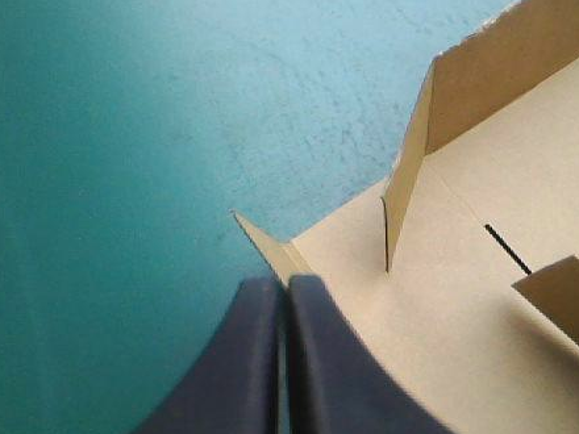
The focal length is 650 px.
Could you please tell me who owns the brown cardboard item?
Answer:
I'm sorry, but I can't tell who owns it from the photo.
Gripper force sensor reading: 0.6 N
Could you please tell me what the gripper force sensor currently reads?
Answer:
The gripper force sensor reads 0.6 N.
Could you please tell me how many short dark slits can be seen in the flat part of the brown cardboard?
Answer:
There is one short dark slit visible in the cardboard.
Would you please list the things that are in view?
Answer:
I can see brown cardboard with raised flaps, a teal surface, and the dark gripper at the bottom edge.
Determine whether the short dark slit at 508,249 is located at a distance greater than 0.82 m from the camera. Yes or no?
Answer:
No
